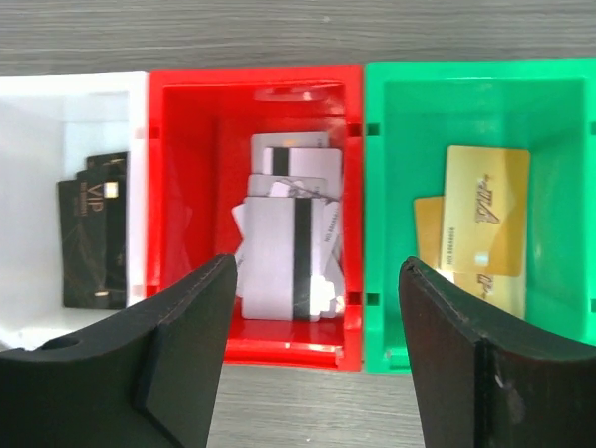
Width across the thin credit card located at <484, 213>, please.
5.4 centimeters
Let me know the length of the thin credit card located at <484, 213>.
8.3 centimeters
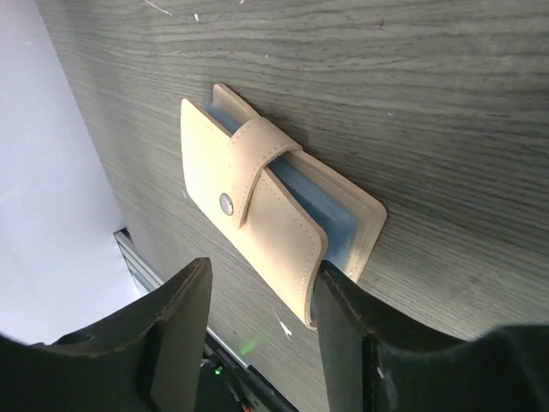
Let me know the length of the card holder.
10.8 centimeters
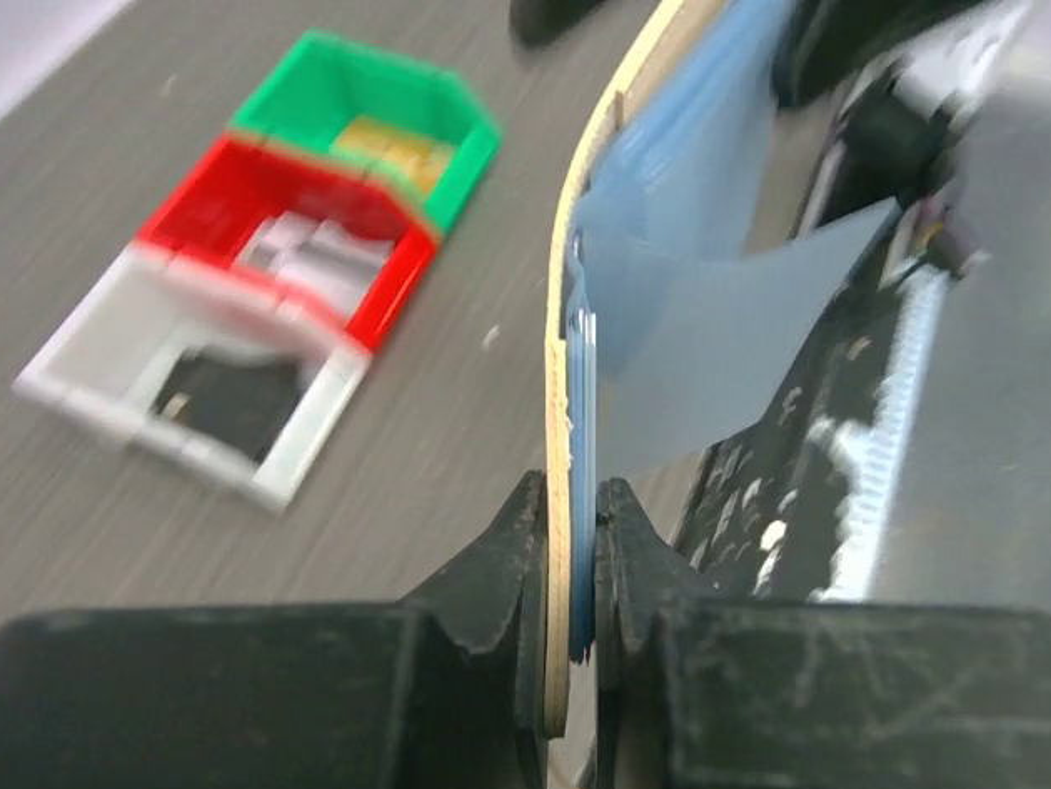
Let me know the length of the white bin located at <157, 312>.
18.6 centimeters
